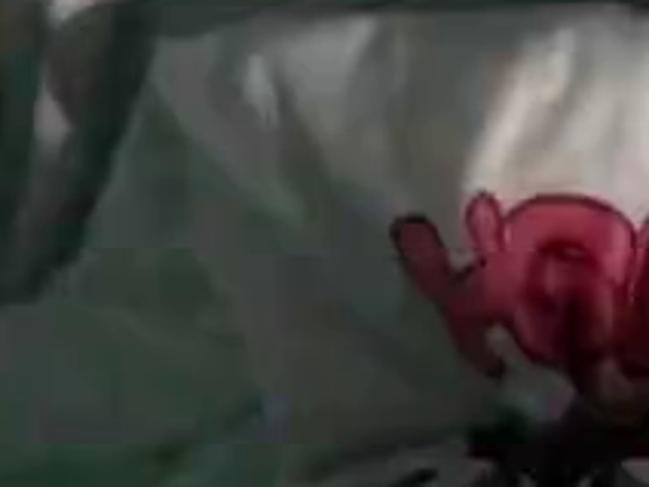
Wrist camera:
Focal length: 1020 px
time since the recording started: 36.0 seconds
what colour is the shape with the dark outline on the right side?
it's a pinkish red.
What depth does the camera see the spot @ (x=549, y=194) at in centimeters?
16.5 centimeters
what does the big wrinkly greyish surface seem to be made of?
maybe fabric or thin plastic
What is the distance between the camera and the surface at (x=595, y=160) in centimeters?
16.5 centimeters
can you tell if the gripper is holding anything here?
no, the photo's too dark and blurry to tell if anything is being held.
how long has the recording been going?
it's been going for 36.0 seconds.
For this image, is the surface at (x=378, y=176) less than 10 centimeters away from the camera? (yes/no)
no
